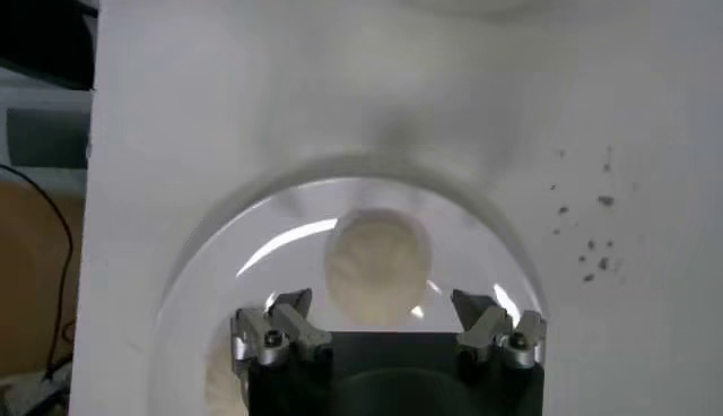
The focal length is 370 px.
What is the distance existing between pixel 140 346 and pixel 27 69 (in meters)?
0.682

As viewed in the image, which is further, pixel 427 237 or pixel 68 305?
pixel 68 305

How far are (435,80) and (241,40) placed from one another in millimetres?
170

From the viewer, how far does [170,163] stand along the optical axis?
30.4cm

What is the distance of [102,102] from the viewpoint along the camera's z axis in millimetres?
301

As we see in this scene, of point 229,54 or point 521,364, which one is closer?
point 521,364

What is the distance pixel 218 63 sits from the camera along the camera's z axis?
30.9cm

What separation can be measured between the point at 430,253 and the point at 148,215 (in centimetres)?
23.5

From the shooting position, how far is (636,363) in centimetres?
32.9

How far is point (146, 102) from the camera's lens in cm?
30.4

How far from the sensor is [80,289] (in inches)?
11.64

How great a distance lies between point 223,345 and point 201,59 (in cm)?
23.6

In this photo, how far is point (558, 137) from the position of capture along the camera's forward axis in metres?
0.330

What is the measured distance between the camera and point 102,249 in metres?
0.297

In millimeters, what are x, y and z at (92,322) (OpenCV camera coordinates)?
(-220, 91, 295)

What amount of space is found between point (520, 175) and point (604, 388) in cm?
20.4

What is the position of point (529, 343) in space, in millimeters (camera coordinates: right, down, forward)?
(67, 55, 152)

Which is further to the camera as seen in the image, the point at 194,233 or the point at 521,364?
the point at 194,233

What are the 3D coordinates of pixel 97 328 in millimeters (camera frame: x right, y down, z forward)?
(-216, 95, 295)

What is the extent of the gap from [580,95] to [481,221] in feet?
0.482

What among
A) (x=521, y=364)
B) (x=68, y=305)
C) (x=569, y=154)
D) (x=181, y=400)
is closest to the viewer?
(x=521, y=364)

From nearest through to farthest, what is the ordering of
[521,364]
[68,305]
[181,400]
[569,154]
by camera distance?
1. [521,364]
2. [181,400]
3. [569,154]
4. [68,305]

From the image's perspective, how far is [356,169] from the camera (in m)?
0.316
